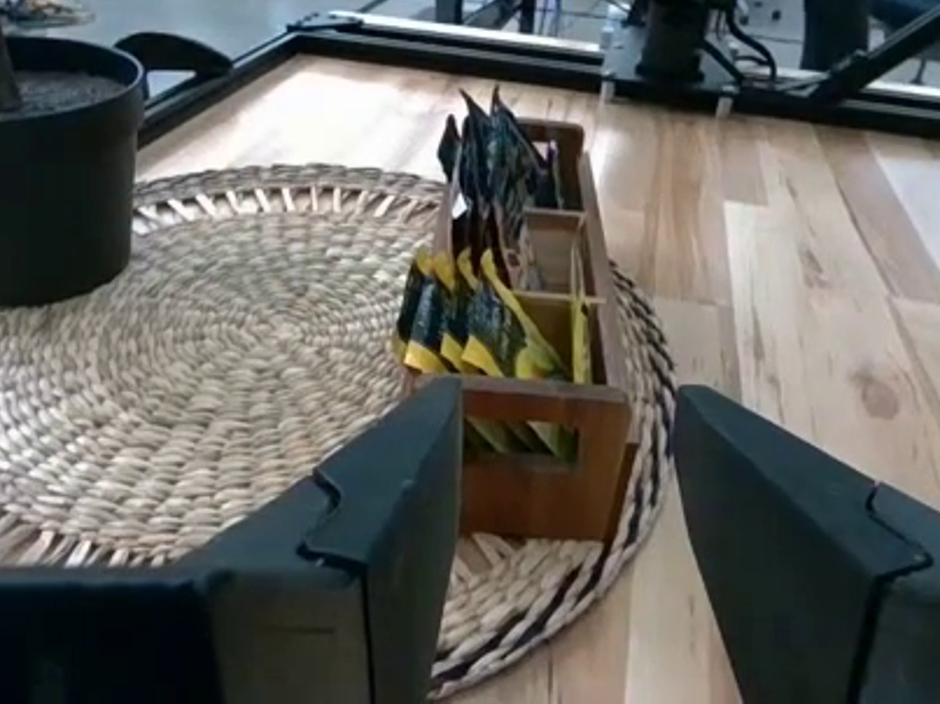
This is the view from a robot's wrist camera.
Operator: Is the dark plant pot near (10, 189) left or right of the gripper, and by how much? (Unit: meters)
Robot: Roughly 0.223 meters left.
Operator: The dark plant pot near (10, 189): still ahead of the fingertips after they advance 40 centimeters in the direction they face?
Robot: No.
